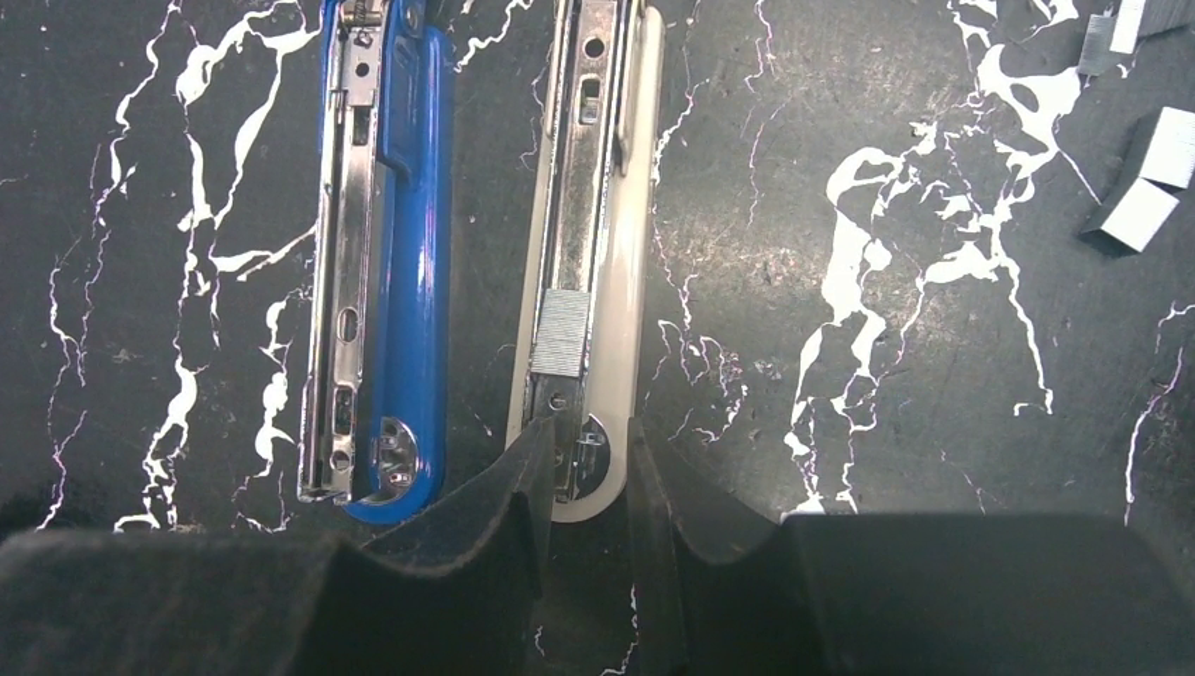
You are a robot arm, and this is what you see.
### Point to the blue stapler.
[410, 254]

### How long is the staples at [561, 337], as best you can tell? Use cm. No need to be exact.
2 cm

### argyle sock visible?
no

